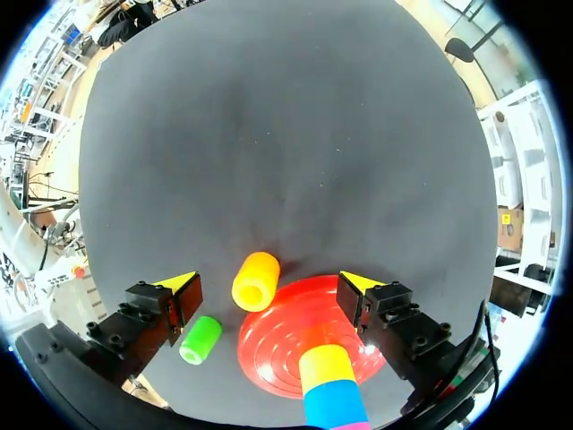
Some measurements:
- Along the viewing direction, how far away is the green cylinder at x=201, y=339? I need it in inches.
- 5.1 in
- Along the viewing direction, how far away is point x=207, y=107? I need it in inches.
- 6.4 in
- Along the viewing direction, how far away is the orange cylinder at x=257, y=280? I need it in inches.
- 4.2 in
